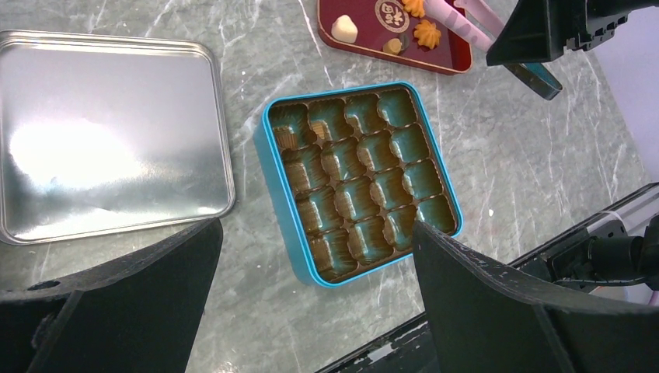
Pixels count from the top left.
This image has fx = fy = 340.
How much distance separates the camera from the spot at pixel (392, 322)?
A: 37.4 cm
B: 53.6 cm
A: 37.4 cm
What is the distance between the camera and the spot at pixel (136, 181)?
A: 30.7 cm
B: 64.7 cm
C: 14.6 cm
A: 30.7 cm
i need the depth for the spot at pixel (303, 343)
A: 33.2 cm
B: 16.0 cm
A: 33.2 cm
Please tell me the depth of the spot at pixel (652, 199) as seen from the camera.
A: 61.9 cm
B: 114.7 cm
A: 61.9 cm
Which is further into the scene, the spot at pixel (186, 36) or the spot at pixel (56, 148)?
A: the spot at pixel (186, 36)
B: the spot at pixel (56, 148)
A: the spot at pixel (186, 36)
